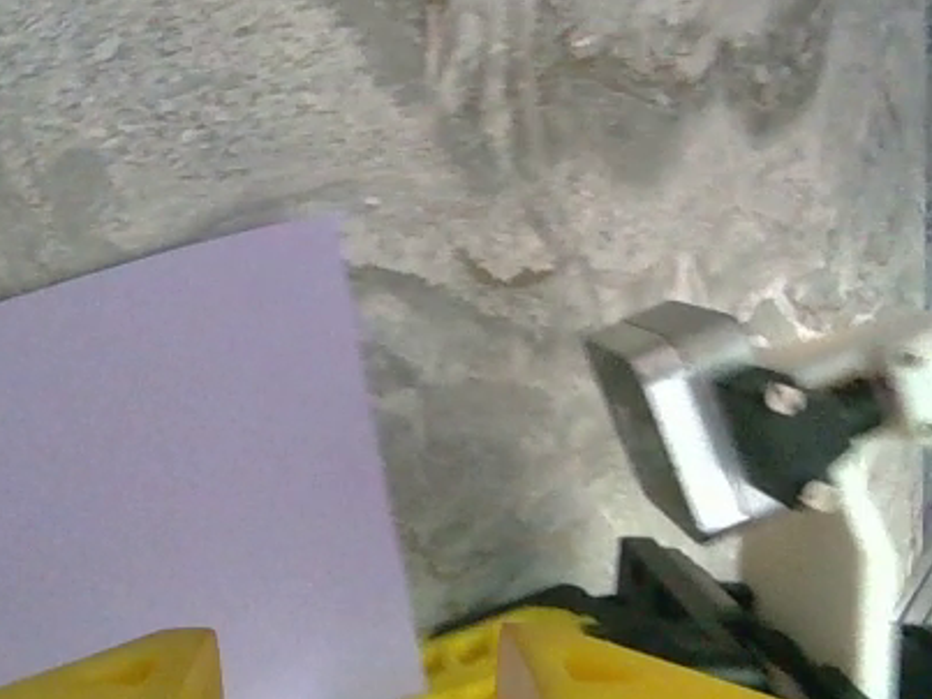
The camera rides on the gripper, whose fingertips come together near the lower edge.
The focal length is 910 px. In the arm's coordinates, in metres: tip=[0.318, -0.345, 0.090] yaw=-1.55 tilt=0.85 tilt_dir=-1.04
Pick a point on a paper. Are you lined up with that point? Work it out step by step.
Paper: pixel (45, 477)
Spot straight below the gripper: (24, 525)
Error right in the image ≈ 0.003 m
Error up in the image ≈ 0.008 m
Image right, in the arm's axes = (cos(yaw), sin(yaw)) = (cos(-1.55), sin(-1.55)) = (0.021, -1.000)
Image up, in the arm's axes = (-sin(yaw), cos(yaw)) = (1.000, 0.021)
Move = error right × image right + error up × image up = 0.003 × (0.021, -1.000) + 0.008 × (1.000, 0.021) = (0.008, -0.003) m
Target = tip + move = (0.318, -0.345) + (0.008, -0.003) = (0.326, -0.348) m
Length of the move = √(0.008² + (-0.003)²) = 0.009 m
Lined up (within 0.02 m)? 0.009 < 0.02, so yes
